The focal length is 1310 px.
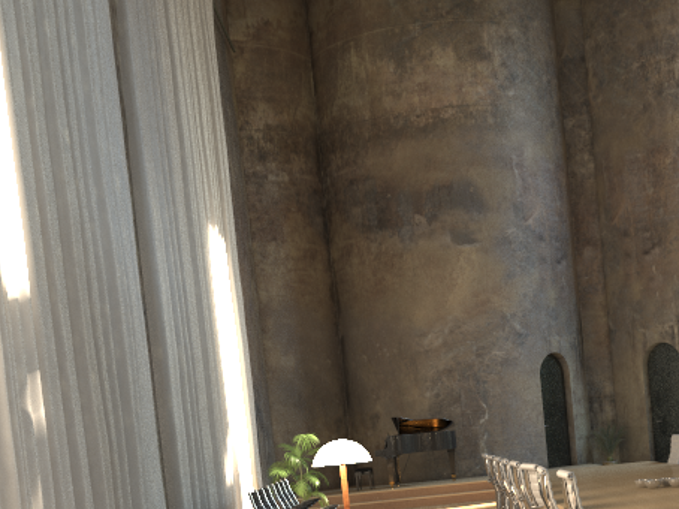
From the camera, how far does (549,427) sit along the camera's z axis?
1023 inches

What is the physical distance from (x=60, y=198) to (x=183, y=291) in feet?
17.6

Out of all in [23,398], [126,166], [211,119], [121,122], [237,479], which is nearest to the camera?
[23,398]

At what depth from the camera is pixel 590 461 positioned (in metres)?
26.6

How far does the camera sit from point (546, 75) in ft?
89.5

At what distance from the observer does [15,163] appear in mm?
9418

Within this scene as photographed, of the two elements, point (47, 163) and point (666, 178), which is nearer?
point (47, 163)

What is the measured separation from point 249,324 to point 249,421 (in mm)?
3931

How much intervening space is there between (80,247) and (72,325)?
0.80 meters

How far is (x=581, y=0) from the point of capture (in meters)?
28.3

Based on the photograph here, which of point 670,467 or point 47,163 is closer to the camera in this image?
point 47,163

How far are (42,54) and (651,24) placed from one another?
18.2 metres

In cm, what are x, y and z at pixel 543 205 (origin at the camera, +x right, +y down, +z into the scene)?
(403, -96, 2655)

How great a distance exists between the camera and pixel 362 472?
24.0 m

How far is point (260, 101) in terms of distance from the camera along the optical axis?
26856 mm

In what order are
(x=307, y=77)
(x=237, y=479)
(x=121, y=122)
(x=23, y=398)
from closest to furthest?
(x=23, y=398), (x=121, y=122), (x=237, y=479), (x=307, y=77)

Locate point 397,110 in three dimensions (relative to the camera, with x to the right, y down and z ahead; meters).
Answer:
(1.13, -2.69, 26.36)

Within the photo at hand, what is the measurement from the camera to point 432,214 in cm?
2593

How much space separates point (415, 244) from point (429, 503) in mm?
5516

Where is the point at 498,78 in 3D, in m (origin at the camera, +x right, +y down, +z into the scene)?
(3.09, -3.31, 26.43)

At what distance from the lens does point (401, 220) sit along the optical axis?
85.7 feet

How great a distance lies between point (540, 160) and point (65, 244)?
17.4 metres

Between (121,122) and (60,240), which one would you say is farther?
(121,122)
